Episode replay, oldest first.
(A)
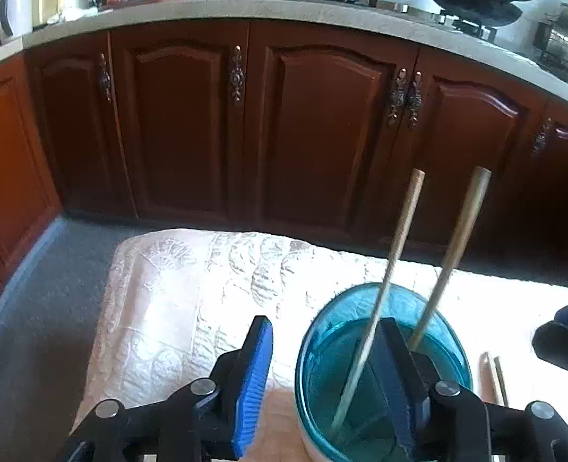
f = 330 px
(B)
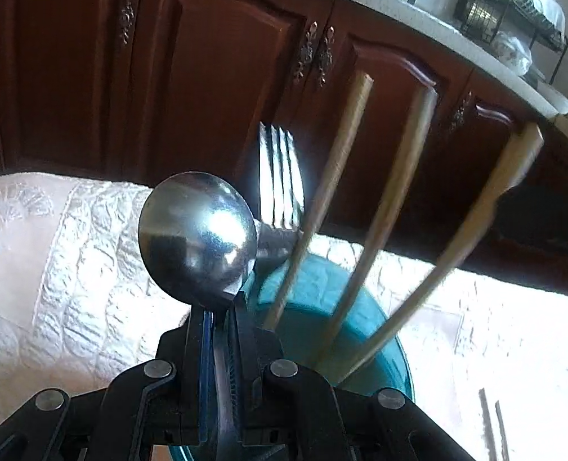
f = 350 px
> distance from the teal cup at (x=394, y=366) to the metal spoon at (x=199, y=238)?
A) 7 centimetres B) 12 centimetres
B)
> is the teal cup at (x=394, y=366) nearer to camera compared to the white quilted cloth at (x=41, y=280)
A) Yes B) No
A)
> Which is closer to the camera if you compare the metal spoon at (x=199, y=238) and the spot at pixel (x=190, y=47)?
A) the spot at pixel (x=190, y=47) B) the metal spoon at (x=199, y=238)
B)
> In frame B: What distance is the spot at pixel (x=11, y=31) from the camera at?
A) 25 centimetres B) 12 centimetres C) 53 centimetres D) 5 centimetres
C)
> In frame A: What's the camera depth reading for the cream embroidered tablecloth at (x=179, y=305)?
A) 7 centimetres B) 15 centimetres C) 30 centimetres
C)
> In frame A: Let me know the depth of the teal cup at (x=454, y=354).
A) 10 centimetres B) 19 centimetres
B)
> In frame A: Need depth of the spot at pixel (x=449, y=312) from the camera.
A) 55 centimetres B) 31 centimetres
B)
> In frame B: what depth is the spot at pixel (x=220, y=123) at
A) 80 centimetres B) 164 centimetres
A)
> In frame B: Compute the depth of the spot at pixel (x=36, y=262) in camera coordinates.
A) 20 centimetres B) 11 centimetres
A)
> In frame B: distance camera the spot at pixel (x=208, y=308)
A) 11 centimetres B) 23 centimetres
A)
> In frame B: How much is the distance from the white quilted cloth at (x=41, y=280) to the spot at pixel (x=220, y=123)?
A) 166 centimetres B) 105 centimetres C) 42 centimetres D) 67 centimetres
D)
